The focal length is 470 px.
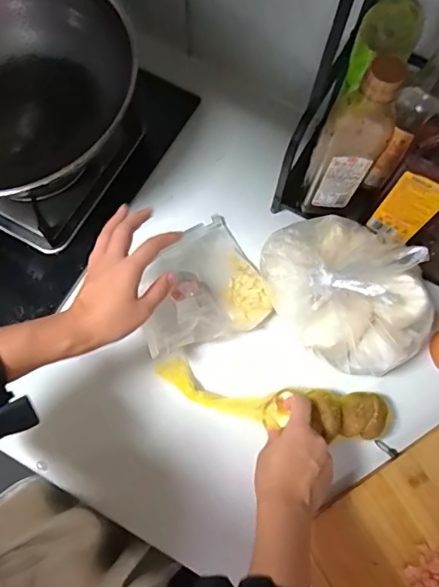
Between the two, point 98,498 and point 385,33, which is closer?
point 385,33

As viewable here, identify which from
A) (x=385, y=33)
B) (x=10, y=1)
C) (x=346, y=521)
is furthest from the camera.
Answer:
(x=10, y=1)

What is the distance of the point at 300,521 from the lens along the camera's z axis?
41.1 cm

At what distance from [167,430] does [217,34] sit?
58.2 centimetres

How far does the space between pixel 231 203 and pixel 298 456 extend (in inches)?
14.38

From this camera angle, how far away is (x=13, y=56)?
602mm

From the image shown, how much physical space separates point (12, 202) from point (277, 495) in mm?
499

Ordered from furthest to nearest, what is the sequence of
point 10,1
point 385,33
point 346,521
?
point 10,1
point 346,521
point 385,33

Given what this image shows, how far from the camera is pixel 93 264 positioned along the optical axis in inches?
18.65

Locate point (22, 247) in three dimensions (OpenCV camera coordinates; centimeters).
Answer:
(-25.9, -6.0, 61.3)

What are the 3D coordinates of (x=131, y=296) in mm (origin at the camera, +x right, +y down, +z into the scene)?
(-84, 3, 449)

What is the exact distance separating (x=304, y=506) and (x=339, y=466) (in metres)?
0.149

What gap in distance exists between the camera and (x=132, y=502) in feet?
1.768

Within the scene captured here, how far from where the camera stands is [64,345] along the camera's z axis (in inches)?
16.37

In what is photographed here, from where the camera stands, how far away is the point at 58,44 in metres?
0.596

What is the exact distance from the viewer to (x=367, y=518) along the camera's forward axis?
0.523m

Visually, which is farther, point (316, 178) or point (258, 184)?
point (258, 184)

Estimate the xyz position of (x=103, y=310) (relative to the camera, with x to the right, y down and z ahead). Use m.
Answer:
(-0.109, 0.016, 0.436)

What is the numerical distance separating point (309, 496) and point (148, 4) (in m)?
0.662

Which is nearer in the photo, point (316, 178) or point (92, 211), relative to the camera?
point (316, 178)

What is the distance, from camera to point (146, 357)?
1.884 feet

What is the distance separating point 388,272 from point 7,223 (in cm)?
48.1

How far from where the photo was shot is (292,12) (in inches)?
27.98
